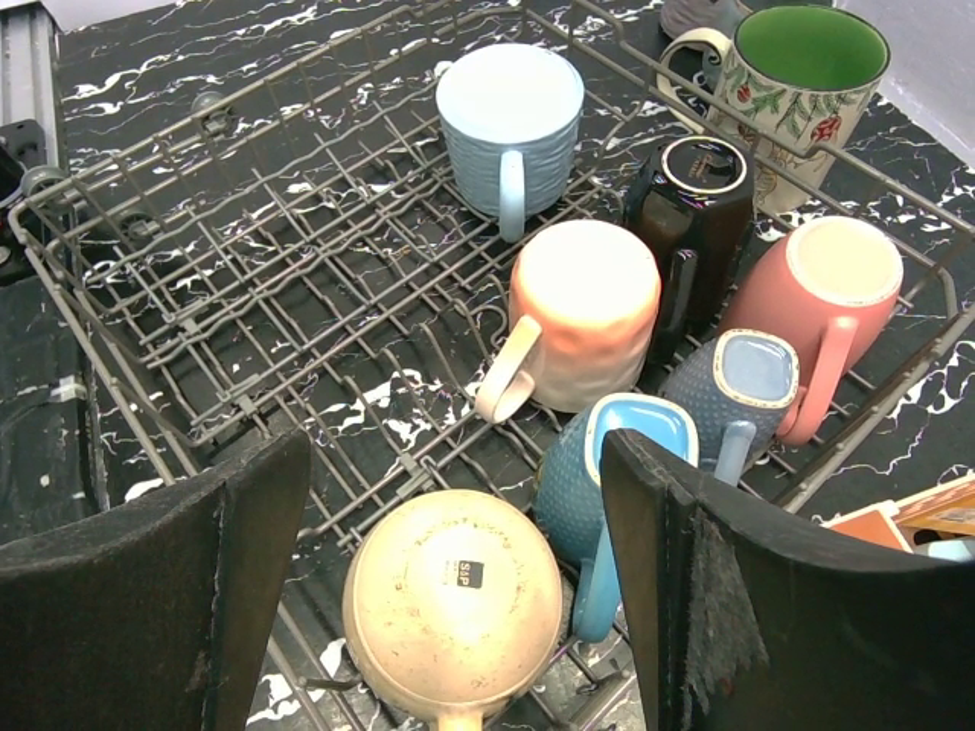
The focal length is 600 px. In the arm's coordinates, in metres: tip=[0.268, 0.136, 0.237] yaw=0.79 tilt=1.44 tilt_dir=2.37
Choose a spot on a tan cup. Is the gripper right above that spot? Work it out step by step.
Tan cup: at (451, 600)
Where the gripper would land: (476, 560)
Error right in the image: about -0.010 m
Error up in the image: about -0.016 m
Image right, in the arm's axes = (cos(yaw), sin(yaw)) = (cos(0.79), sin(0.79)) = (0.704, 0.710)
Image up, in the arm's axes = (-sin(yaw), cos(yaw)) = (-0.710, 0.704)
Move = error right * image right + error up * image up = -0.010 * (0.704, 0.710) + (-0.016) * (-0.710, 0.704) = (0.004, -0.018) m
New position = tip + move = (0.268, 0.136) + (0.004, -0.018) = (0.272, 0.118) m
Length of the move = sqrt(0.004^2 + (-0.018)^2) = 0.018 m
Lined up (within 0.02 m)? 0.018 < 0.02, so yes
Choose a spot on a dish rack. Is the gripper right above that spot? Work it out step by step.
Dish rack: at (279, 265)
Where the gripper would land: (476, 560)
Error right in the image: about -0.157 m
Error up in the image: about 0.255 m
Image right, in the arm's axes = (cos(yaw), sin(yaw)) = (cos(0.79), sin(0.79)) = (0.704, 0.710)
Image up, in the arm's axes = (-sin(yaw), cos(yaw)) = (-0.710, 0.704)
Move = error right * image right + error up * image up = -0.157 * (0.704, 0.710) + 0.255 * (-0.710, 0.704) = (-0.292, 0.068) m
New position = tip + move = (0.268, 0.136) + (-0.292, 0.068) = (-0.024, 0.204) m
Length of the move = sqrt((-0.292)^2 + 0.068^2) = 0.300 m
Lined up (within 0.02 m)? 0.300 >= 0.02, so no
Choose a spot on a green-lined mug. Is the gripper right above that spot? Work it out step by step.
Green-lined mug: at (803, 67)
Where the gripper would land: (476, 560)
Error right in the image: about 0.238 m
Error up in the image: about 0.346 m
Image right, in the arm's axes = (cos(yaw), sin(yaw)) = (cos(0.79), sin(0.79)) = (0.704, 0.710)
Image up, in the arm's axes = (-sin(yaw), cos(yaw)) = (-0.710, 0.704)
Move = error right * image right + error up * image up = 0.238 * (0.704, 0.710) + 0.346 * (-0.710, 0.704) = (-0.078, 0.413) m
New position = tip + move = (0.268, 0.136) + (-0.078, 0.413) = (0.190, 0.549) m
Length of the move = sqrt((-0.078)^2 + 0.413^2) = 0.420 m
Lined up (within 0.02 m)? 0.420 >= 0.02, so no
